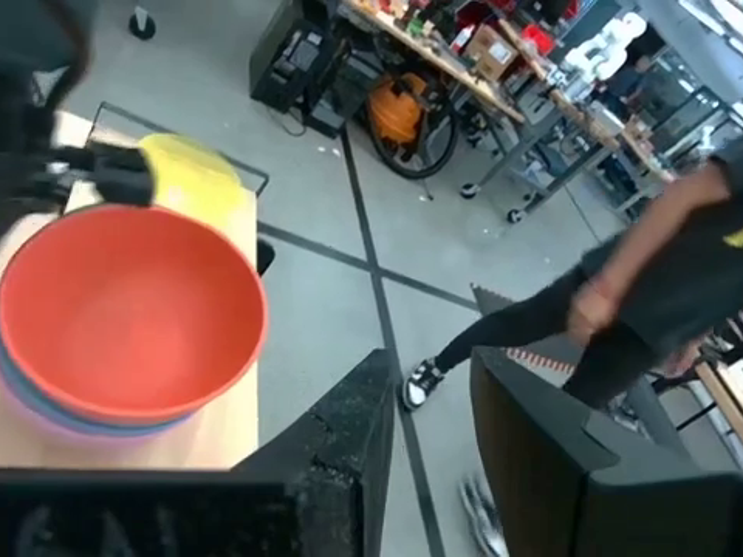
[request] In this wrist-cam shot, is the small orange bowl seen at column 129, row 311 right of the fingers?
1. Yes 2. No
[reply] 2.
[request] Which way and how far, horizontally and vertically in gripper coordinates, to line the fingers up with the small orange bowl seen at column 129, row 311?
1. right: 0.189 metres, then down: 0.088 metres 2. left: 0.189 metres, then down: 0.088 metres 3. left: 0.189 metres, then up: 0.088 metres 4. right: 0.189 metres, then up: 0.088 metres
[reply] 2.
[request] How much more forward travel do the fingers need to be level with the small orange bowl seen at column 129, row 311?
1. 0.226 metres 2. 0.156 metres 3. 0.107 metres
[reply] 1.
